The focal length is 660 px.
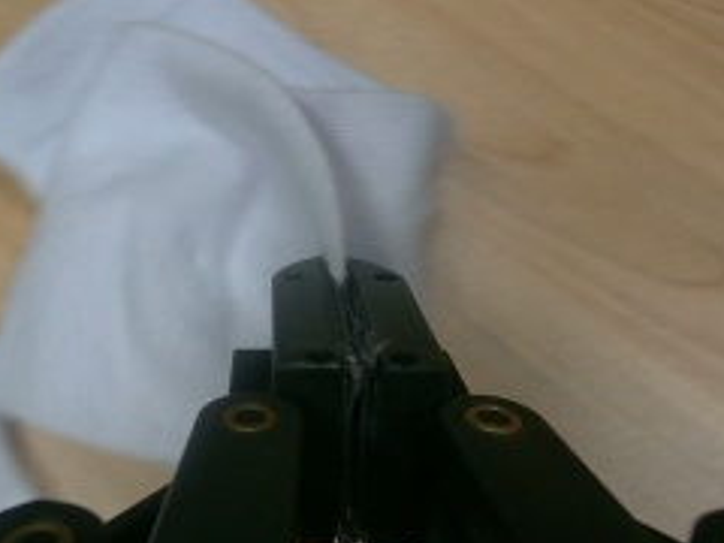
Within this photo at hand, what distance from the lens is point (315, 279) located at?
0.332ft

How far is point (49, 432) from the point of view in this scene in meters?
0.128

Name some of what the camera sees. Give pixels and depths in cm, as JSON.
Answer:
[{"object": "crumpled white sock", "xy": [188, 182], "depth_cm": 12.5}]

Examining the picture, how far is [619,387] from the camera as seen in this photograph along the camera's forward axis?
0.457ft

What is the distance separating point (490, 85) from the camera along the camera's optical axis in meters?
0.160

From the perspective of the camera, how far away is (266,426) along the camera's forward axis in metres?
0.071

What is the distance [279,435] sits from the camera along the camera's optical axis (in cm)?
6.9

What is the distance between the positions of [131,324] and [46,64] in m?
0.079

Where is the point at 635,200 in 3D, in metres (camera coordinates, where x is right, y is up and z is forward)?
(0.058, 0.015, 0.153)

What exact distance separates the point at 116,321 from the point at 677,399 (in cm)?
11.1

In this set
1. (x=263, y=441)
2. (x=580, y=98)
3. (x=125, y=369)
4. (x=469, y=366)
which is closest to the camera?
(x=263, y=441)

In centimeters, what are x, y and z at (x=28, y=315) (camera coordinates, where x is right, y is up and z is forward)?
(-6.8, -0.9, 12.5)

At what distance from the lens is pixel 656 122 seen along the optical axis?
0.522ft

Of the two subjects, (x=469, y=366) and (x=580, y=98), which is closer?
(x=469, y=366)

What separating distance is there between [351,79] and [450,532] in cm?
11.4

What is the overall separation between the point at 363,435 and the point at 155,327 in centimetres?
5.3

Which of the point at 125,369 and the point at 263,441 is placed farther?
the point at 125,369

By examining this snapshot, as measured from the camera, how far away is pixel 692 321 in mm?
144
